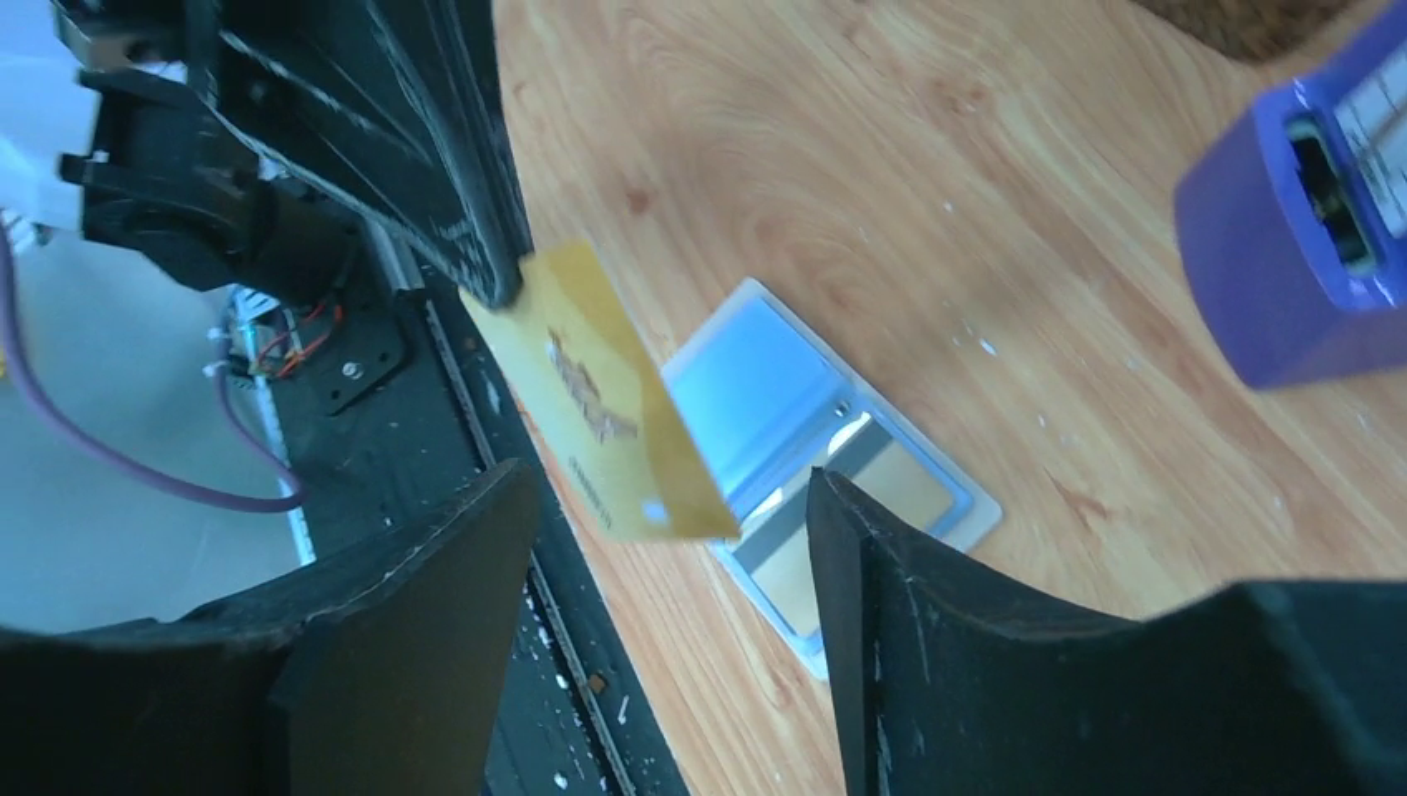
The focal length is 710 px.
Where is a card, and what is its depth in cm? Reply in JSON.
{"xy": [564, 340], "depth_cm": 17.5}
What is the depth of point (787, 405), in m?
0.325
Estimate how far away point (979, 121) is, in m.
0.332
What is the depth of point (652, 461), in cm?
18.2
